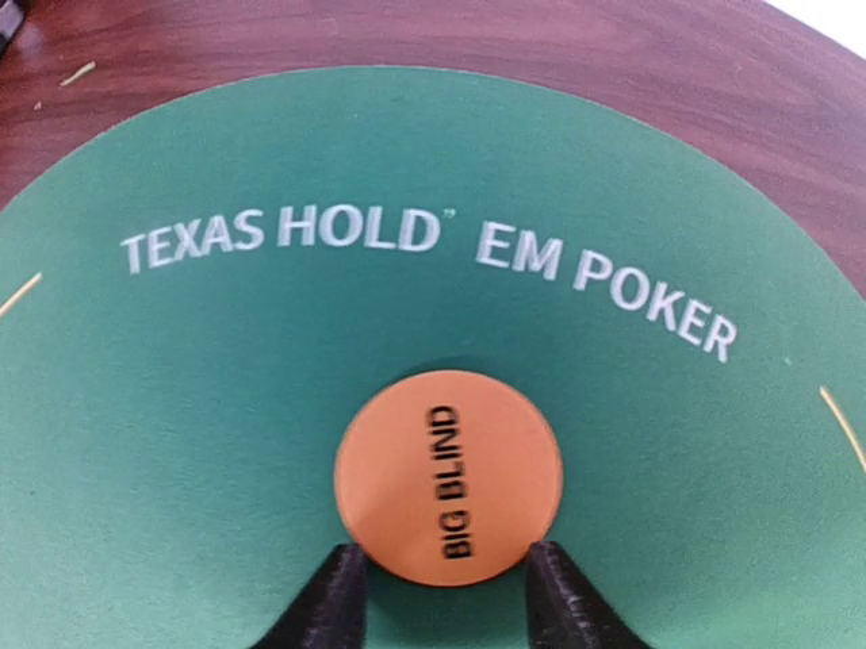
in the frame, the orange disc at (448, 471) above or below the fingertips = Above.
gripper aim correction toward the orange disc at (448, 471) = 0.0 cm to the right and 1.9 cm up.
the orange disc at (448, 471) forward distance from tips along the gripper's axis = 1.2 cm.
